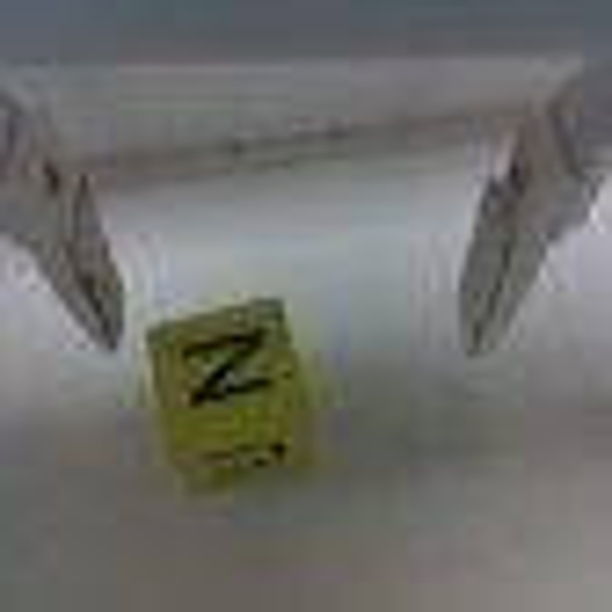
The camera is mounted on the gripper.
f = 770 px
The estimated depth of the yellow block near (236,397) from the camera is 18 cm.
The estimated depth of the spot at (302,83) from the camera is 24 cm.
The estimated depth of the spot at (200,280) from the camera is 23 cm.
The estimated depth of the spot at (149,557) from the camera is 20 cm.
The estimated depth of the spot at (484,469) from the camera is 20 cm.
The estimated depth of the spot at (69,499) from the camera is 20 cm.
